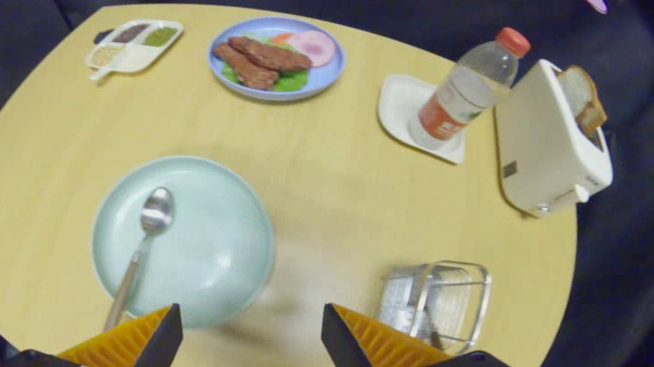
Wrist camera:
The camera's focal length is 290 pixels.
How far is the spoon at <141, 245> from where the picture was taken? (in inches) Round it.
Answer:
Roughly 10 inches.
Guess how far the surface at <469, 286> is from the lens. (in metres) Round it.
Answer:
0.32 metres.
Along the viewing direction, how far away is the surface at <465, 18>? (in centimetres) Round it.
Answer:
I'd say 48 centimetres.
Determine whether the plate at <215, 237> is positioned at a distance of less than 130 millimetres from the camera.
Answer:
No.
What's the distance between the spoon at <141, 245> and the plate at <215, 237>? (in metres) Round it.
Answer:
About 0.08 metres.
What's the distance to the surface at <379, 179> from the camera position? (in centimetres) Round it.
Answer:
Depth: 36 centimetres.
